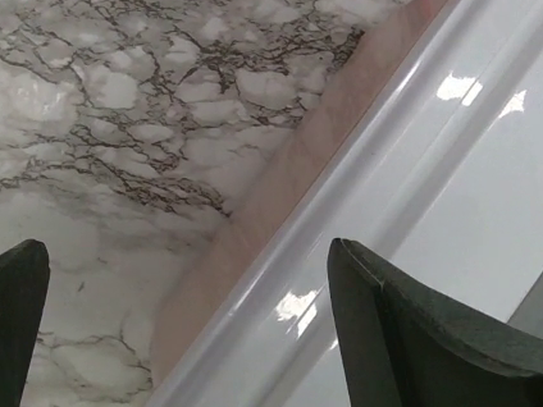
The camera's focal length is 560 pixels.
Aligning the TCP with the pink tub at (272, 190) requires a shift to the right.
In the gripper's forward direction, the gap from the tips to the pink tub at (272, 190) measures 0.132 m.
